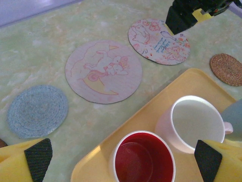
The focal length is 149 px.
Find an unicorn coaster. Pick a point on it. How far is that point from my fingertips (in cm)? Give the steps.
Where the fingertips would meet: pixel (122, 137), depth: about 9.5 cm
Unicorn coaster: pixel (102, 71), depth: about 34.6 cm
Ahead = object depth - fingertip depth = 34.6 - 9.5 = 25.1 cm
Right of the fingertips: about -4.3 cm
Down from the fingertips: about -7.4 cm
Straight-line distance = sqrt(ahead^2 + right^2 + down^2) = sqrt(25.1^2 + (-4.3)^2 + (-7.4)^2) = 26.5 cm
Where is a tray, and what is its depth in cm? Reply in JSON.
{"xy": [151, 114], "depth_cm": 31.3}
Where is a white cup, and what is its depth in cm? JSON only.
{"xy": [196, 123], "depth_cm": 25.2}
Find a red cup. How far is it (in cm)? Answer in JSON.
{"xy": [143, 159], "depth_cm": 26.2}
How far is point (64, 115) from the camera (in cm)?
28.4
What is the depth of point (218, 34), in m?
0.482
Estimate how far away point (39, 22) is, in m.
0.392
